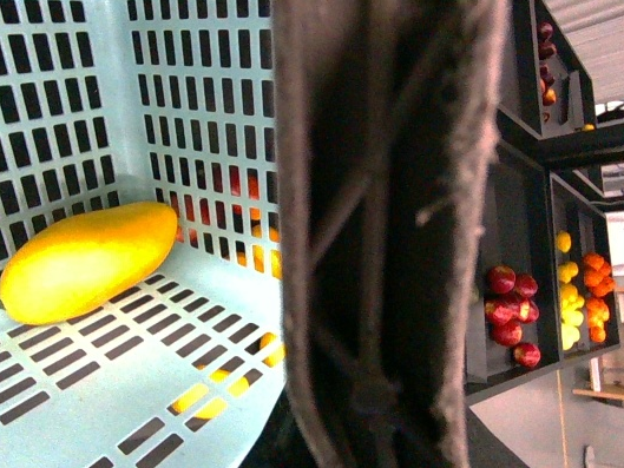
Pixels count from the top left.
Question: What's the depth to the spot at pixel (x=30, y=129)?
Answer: 0.281 metres

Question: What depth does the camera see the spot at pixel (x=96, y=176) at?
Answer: 0.322 metres

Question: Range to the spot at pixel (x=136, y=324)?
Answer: 0.292 metres

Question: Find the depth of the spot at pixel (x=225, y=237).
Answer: 0.319 metres

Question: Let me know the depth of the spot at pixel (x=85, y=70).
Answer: 0.300 metres

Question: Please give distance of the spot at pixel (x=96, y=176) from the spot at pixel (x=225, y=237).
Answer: 0.100 metres

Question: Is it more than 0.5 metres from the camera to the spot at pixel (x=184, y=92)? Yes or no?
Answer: no

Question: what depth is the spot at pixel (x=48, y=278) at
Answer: 0.263 metres

